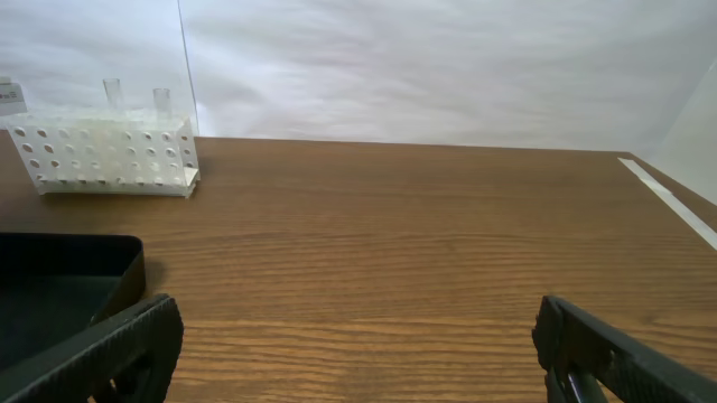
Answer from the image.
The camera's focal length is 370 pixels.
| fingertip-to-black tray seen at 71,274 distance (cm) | 34.4 |
